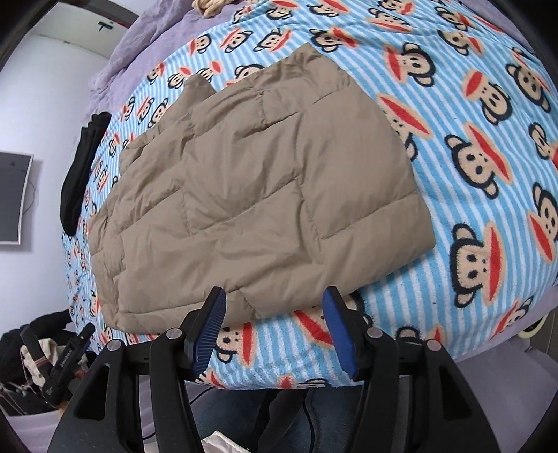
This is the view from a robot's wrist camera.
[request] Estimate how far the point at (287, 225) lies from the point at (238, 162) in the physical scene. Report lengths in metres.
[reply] Roughly 0.074 metres in a straight line.
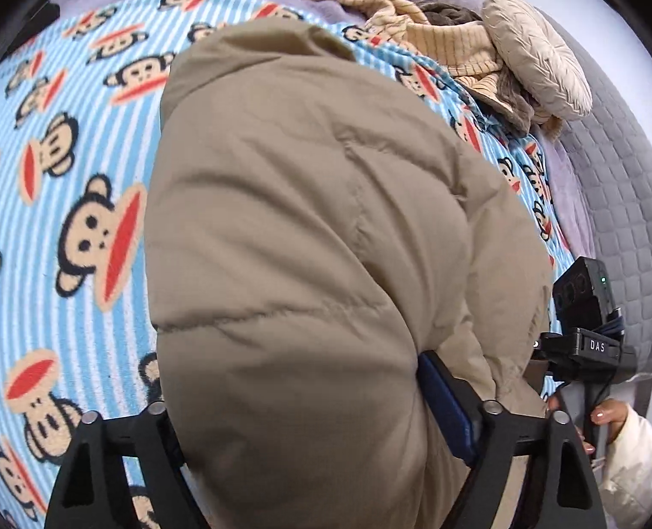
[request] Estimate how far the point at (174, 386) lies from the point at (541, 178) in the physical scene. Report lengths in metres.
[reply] Roughly 0.608 metres in a straight line.
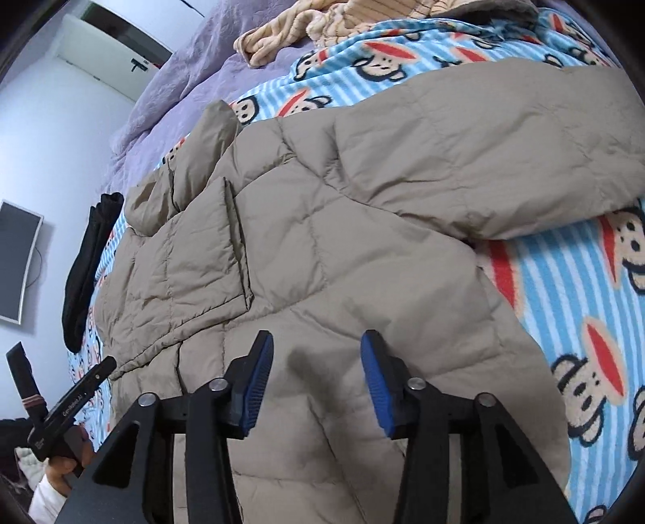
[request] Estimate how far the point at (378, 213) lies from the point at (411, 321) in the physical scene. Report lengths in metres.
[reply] Roughly 0.065 metres in a straight line.
